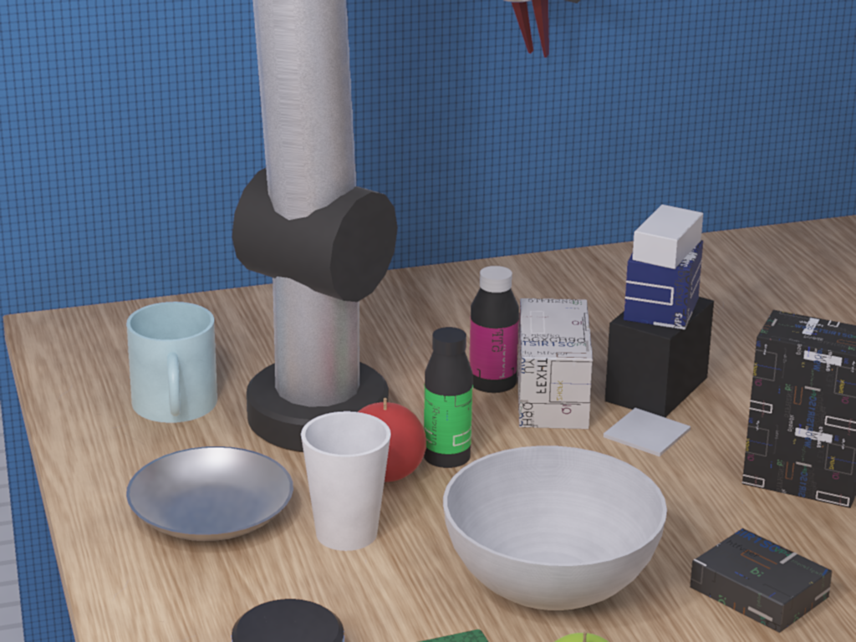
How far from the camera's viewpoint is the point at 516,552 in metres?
1.63

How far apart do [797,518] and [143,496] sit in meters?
0.56

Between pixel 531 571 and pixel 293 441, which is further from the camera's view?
pixel 293 441

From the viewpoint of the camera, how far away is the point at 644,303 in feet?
5.96

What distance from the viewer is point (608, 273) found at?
2120 mm

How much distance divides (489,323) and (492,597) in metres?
0.35

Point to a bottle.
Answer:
[448,400]

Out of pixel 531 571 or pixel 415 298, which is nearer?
pixel 531 571

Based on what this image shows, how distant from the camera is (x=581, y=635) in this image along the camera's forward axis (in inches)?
56.56

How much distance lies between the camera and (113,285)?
203.6 cm

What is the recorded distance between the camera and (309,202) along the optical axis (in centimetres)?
168.8

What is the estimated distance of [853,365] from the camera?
5.404ft

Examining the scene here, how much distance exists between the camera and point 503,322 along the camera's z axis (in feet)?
6.06

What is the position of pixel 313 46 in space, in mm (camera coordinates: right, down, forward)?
(-95, -226, 1617)

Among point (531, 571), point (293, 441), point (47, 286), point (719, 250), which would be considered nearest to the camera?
point (531, 571)

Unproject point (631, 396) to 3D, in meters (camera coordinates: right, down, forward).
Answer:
(0.192, 0.071, 1.849)

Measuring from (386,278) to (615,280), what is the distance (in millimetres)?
246

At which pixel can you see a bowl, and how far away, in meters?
(553, 524), 1.648 meters

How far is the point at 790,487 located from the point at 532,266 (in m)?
0.51
